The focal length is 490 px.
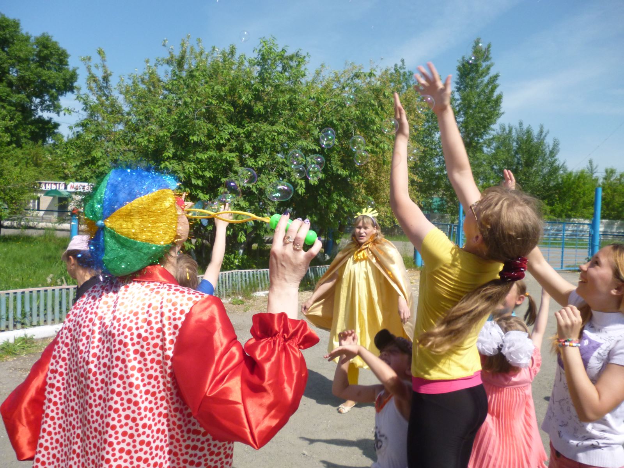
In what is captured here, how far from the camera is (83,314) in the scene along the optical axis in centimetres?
140

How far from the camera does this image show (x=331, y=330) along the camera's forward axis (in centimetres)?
499

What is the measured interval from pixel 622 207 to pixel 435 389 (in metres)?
41.1

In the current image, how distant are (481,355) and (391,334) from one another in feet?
1.61

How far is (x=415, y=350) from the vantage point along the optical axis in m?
1.87

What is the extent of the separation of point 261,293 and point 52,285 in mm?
3800

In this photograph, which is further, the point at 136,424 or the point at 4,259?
the point at 4,259

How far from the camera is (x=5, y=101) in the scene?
3459 cm

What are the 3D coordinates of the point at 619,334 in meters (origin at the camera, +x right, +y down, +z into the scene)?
(1.24, 0.40, 1.97)

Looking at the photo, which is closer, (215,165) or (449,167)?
(449,167)

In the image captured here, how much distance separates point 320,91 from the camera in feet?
38.6

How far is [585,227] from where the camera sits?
2439 cm

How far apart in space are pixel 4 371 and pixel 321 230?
9.16 metres

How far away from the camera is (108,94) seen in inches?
612

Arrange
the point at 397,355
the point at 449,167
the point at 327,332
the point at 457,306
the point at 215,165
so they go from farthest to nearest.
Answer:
the point at 215,165, the point at 327,332, the point at 397,355, the point at 449,167, the point at 457,306

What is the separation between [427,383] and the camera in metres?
1.78

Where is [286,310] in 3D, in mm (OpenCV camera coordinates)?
(-71, 214, 1371)

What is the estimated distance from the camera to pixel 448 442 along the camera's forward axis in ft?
5.70

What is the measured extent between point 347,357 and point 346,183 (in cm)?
946

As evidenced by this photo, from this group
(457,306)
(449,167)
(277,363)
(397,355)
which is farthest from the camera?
(397,355)

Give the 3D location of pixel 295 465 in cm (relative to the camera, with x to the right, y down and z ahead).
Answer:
(-12, 169, 357)

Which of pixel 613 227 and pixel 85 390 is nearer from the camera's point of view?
pixel 85 390

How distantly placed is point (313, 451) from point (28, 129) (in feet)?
128
